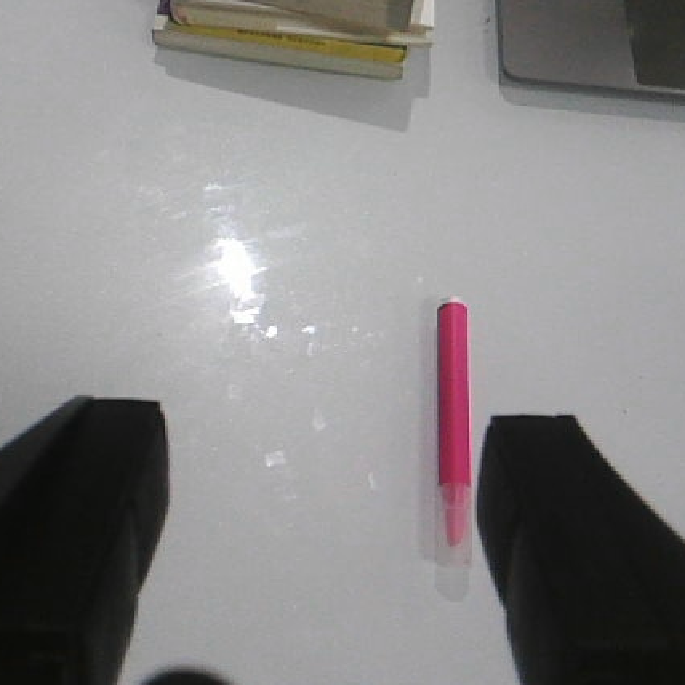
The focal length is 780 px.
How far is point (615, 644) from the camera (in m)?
0.072
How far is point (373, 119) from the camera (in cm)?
47.2
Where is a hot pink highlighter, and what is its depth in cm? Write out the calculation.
Position in the image: (453, 317)
Edges: (452, 300), (455, 546)
Apparent span = sqrt((455 - 452)^2 + (546 - 300)^2) = 246 px
Physical span: about 11.9 cm
Depth = focal length * physical span / apparent span = 780 * 11.9 / 246 = 37.7 cm
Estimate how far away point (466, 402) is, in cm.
38.3
